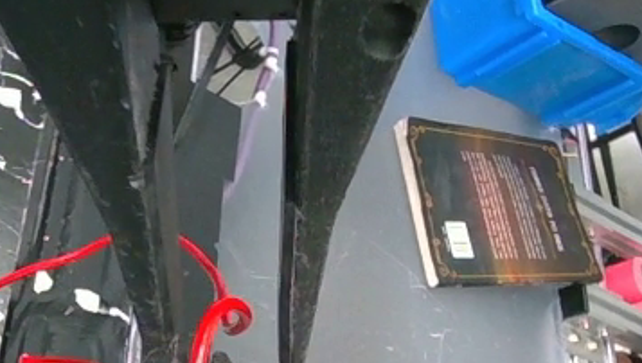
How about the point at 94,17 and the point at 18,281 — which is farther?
the point at 18,281

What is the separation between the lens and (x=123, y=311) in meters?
0.446

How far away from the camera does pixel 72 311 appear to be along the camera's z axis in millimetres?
422

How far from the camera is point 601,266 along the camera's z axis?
78.2 cm

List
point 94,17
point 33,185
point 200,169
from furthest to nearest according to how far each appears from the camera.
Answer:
1. point 200,169
2. point 33,185
3. point 94,17

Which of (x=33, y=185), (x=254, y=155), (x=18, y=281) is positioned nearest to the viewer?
(x=18, y=281)

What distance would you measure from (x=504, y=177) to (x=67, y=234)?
0.438 metres

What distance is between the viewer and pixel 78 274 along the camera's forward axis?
43.5 cm

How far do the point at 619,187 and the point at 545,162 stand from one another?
6.460 feet

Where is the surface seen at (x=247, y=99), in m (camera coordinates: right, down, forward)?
(-0.057, -0.060, 0.584)

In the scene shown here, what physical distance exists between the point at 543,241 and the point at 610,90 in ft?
0.580

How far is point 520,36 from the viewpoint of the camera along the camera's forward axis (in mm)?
722

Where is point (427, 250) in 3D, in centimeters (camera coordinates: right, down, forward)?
(8.3, 5.7, 64.8)

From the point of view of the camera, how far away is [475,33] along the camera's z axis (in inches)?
29.66

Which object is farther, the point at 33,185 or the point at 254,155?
the point at 254,155

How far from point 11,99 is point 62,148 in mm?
41

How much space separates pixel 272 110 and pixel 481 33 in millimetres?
244

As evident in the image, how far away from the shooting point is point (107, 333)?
43.2 cm

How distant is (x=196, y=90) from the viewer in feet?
1.786

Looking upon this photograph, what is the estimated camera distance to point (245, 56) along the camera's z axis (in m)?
0.594

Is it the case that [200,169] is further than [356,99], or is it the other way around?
[200,169]

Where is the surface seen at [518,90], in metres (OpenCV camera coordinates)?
(0.188, -0.086, 0.809)

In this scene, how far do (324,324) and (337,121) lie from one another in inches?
17.16
